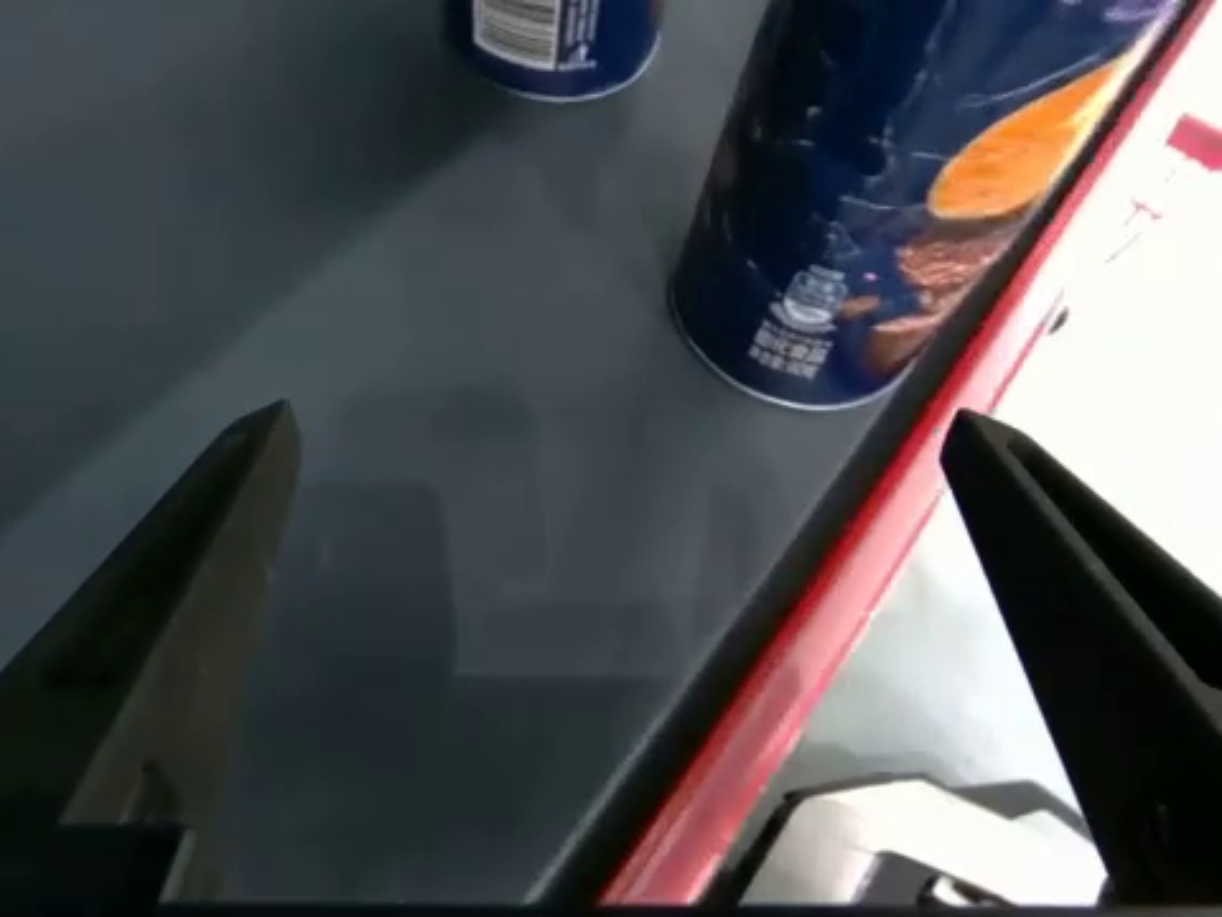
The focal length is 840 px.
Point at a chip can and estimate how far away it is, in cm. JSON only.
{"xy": [917, 110], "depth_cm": 13.0}
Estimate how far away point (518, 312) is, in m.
0.204
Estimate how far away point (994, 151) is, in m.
0.134
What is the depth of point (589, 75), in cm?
23.0
